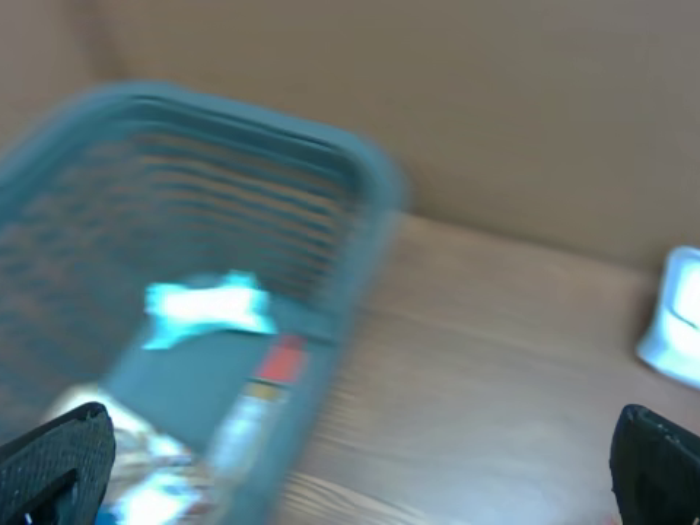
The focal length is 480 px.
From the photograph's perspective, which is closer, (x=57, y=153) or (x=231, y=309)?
(x=57, y=153)

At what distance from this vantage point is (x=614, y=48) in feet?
1.452

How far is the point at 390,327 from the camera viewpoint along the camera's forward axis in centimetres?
58.9

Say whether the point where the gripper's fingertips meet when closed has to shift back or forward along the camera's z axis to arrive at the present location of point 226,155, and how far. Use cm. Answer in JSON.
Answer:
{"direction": "forward", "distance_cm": 31.7}

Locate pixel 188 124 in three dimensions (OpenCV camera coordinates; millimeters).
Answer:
(-137, -117, 405)

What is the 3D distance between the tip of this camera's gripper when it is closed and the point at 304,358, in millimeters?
178

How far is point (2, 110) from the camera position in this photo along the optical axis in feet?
1.952

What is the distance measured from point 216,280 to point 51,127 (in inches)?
9.69

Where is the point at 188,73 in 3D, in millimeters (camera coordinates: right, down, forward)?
(-221, -258, 649)

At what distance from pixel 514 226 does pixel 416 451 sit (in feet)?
1.113

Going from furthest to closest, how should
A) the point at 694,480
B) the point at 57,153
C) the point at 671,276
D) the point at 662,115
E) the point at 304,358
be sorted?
the point at 671,276
the point at 662,115
the point at 57,153
the point at 304,358
the point at 694,480

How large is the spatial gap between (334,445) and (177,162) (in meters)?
0.331

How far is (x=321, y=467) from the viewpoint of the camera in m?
0.497

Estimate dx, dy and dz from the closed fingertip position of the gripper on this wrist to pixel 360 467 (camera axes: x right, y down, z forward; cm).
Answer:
(1.1, 18.1, 40.1)

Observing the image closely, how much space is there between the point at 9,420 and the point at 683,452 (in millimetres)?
505

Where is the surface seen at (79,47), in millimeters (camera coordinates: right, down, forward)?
(-381, -303, 666)

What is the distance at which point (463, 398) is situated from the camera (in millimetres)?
536

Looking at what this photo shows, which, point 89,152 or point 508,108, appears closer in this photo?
point 89,152

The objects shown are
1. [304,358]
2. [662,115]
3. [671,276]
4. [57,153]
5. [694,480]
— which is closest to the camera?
[694,480]

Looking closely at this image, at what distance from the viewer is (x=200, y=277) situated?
580 millimetres

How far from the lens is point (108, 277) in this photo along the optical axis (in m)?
0.476

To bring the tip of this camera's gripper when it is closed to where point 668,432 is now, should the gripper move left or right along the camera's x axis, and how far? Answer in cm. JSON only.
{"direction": "right", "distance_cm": 5.2}

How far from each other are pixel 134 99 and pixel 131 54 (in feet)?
1.040

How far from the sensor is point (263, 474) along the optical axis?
0.772 ft

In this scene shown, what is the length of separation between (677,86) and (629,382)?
0.323m

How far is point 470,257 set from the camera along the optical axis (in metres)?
0.648
